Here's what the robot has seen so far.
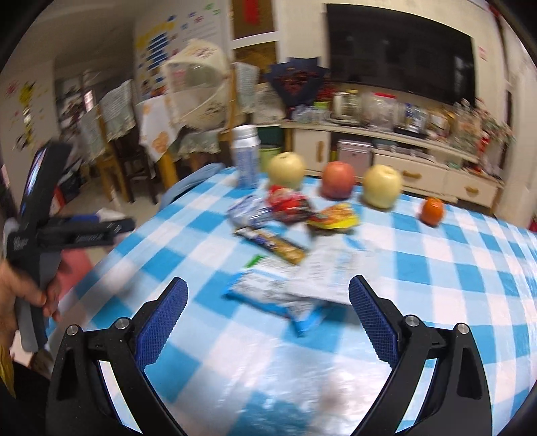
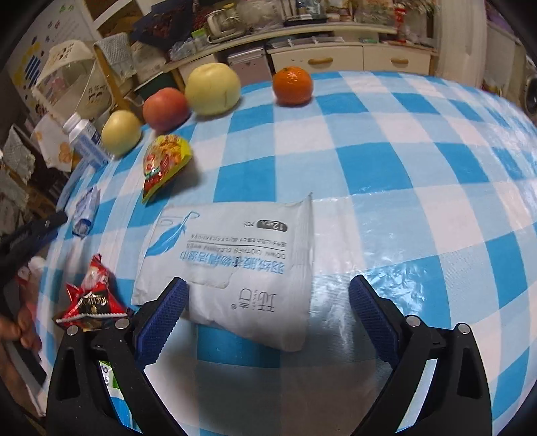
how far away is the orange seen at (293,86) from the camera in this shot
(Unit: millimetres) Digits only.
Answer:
204
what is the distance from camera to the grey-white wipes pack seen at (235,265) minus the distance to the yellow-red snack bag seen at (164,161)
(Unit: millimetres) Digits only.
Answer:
-58
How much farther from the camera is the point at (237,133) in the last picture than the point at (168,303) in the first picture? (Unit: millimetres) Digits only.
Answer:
138
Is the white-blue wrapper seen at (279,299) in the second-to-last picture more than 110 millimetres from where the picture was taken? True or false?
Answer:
True
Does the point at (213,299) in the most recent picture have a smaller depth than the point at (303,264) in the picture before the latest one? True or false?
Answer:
True
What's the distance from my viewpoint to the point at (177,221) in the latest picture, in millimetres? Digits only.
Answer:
147
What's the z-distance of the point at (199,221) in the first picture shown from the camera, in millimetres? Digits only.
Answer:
355
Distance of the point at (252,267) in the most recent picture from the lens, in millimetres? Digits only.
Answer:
116
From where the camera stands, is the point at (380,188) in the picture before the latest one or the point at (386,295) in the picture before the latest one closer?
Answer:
point at (386,295) in the picture before the latest one
